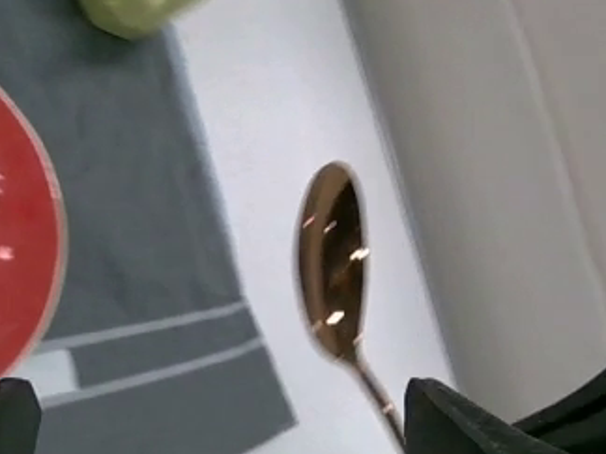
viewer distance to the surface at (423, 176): 83.6 centimetres.
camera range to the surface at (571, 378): 75.2 centimetres.
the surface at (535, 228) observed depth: 77.0 centimetres.
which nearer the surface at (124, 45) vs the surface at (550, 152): The surface at (124, 45).
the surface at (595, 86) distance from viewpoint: 73.4 centimetres.
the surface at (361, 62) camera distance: 81.4 centimetres.
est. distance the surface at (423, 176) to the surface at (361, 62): 14.1 centimetres.
